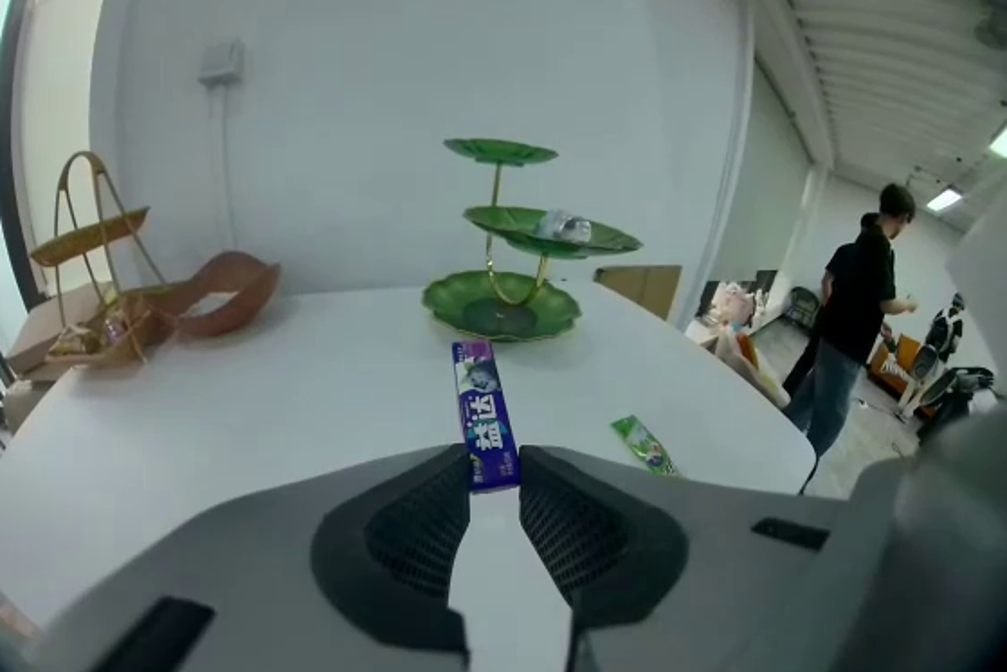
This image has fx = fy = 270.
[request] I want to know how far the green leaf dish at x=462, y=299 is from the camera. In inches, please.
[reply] I'd say 18.6 in.
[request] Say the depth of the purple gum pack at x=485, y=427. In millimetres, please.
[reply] I'd estimate 117 mm.
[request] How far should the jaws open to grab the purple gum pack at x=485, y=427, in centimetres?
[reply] Somewhere near 2.1 cm.
